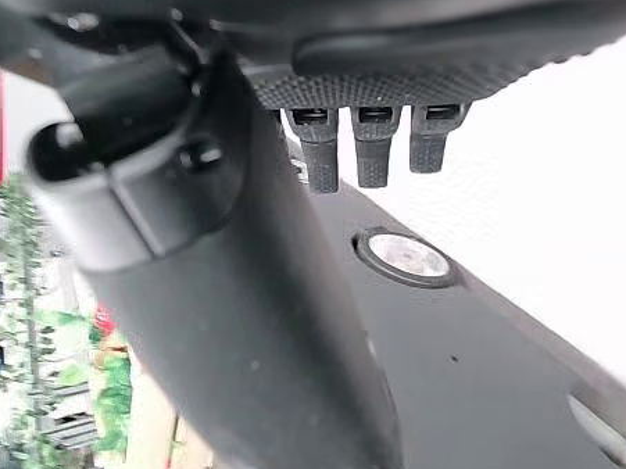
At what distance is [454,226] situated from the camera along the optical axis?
2.555ft

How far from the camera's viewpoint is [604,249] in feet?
1.901

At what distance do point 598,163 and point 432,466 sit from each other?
466mm

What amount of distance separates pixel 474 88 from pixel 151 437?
66.8 centimetres

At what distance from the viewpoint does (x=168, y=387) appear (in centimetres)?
6.9

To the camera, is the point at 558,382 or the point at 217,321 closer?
the point at 217,321

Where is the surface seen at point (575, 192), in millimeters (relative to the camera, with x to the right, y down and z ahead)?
(384, -63, 607)

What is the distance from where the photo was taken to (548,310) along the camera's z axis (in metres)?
0.645

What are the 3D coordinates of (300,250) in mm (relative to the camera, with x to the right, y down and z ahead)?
(-2, 3, 69)

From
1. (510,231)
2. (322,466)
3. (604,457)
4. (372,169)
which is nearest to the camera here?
(322,466)

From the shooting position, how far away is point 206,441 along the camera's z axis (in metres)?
0.079

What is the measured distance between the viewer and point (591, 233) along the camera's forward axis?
0.591 metres

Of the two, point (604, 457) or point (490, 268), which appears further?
point (490, 268)

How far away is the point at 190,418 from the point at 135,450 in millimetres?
635

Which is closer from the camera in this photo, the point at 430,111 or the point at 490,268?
the point at 430,111

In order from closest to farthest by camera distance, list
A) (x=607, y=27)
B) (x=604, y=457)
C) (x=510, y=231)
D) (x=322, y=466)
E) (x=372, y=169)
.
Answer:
(x=607, y=27) < (x=322, y=466) < (x=372, y=169) < (x=604, y=457) < (x=510, y=231)

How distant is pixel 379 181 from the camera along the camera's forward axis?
0.562 feet

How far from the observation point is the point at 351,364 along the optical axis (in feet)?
0.272

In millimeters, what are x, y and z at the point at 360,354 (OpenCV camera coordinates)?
(10, 25, 87)

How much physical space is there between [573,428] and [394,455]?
1.771 ft

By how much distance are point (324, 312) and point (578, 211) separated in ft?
2.156

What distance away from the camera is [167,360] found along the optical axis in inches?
2.51

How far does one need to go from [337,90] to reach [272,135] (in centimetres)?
1.9
